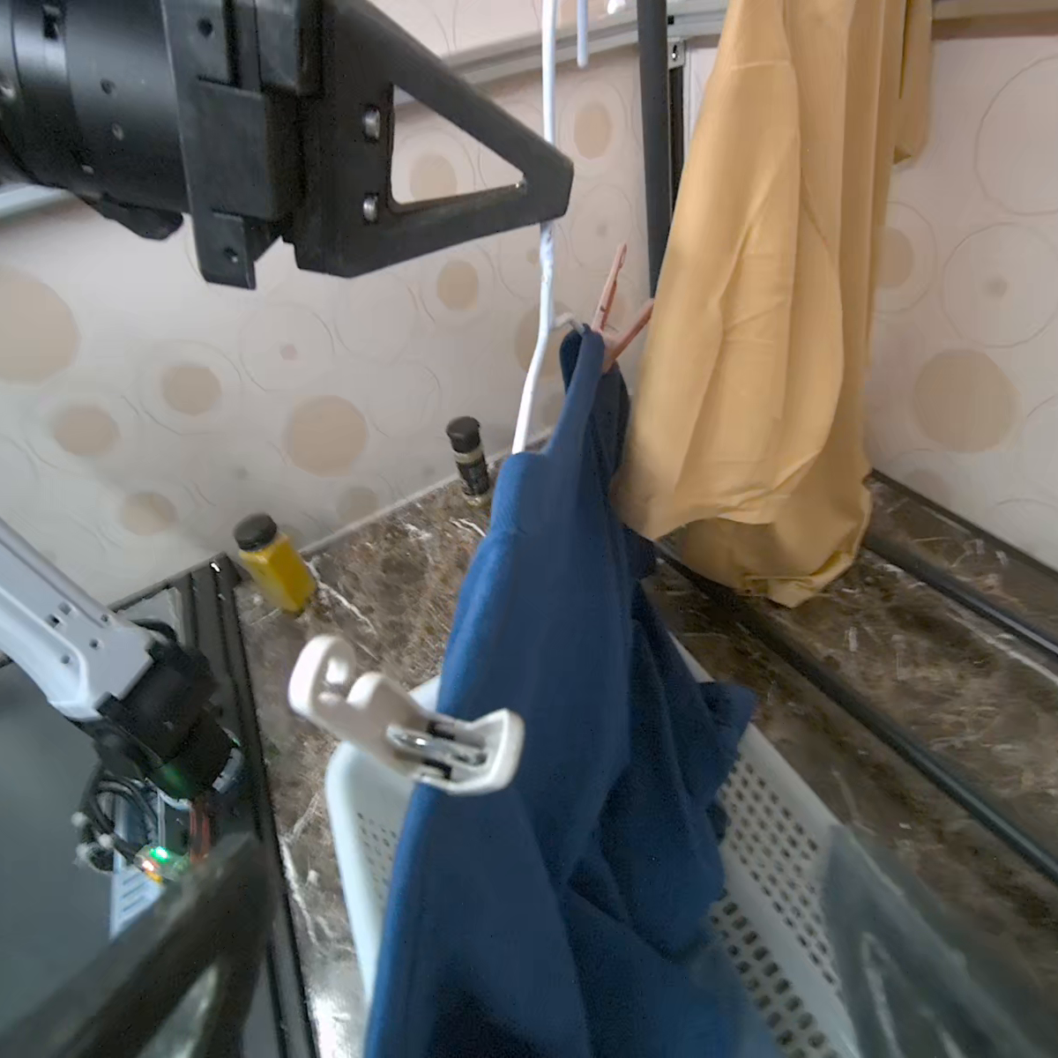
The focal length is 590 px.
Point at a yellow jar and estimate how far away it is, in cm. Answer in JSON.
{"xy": [268, 556], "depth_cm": 63.5}
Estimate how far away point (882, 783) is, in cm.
45.2
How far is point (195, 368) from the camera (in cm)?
66.0
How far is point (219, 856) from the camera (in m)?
0.085
